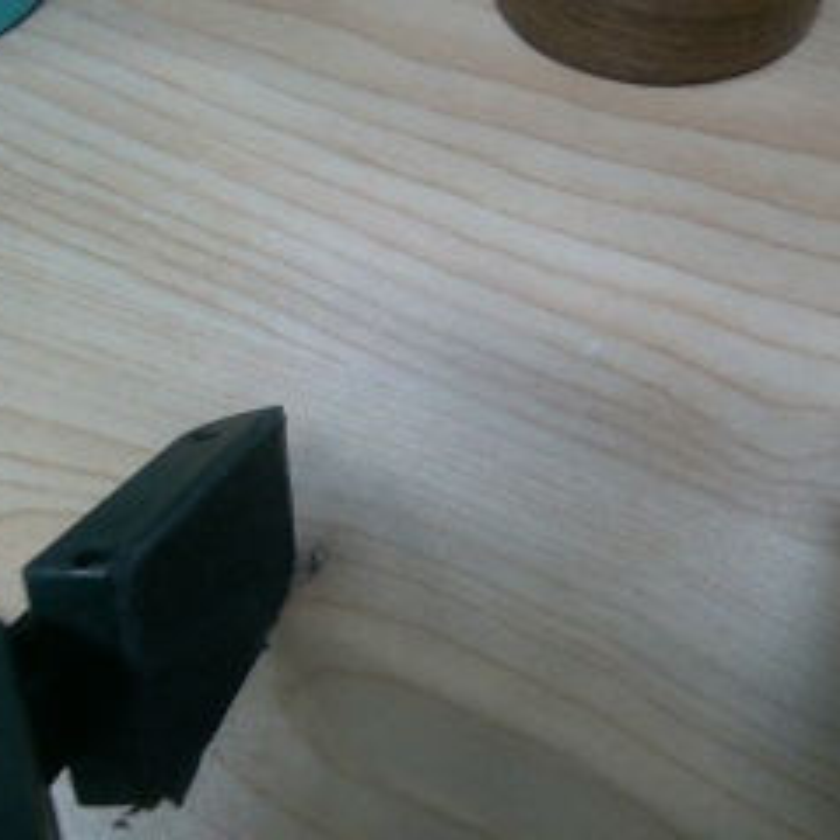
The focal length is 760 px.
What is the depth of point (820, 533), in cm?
10.2
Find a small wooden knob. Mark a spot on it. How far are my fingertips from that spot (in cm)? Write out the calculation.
Where the fingertips would meet: at (580, 464), depth ~ 11.2 cm
Small wooden knob: at (649, 43), depth ~ 13.6 cm
Ahead = object depth - fingertip depth = 13.6 - 11.2 = 2.4 cm
Right of the fingertips ~ 1.4 cm
Down from the fingertips ~ -7.4 cm
Straight-line distance = sqrt(ahead**2 + right**2 + down**2) = sqrt(2.4**2 + 1.4**2 + (-7.4)**2) = 7.9 cm
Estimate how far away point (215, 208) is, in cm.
13.0
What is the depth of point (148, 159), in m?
0.136
